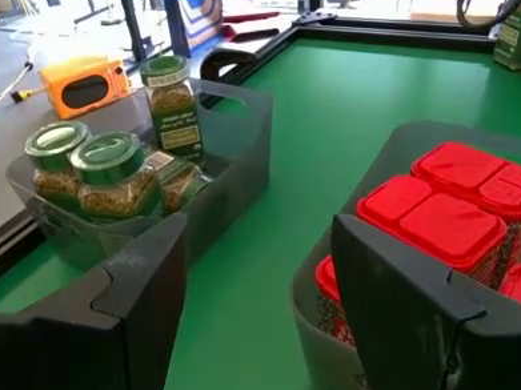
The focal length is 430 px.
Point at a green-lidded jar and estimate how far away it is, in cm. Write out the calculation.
Pixel: (119, 191)
Edges: (107, 133), (124, 219)
Size in the image = √((124 - 107)² + (219 - 133)²) = 88 px
True size ≈ 6.0 cm
Depth = focal length × true size / size in the image = 430 × 6.0 / 88 = 29.3 cm
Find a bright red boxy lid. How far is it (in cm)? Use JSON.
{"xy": [507, 188], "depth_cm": 23.6}
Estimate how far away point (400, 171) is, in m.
0.286
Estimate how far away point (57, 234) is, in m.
0.329
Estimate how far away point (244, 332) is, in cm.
28.6
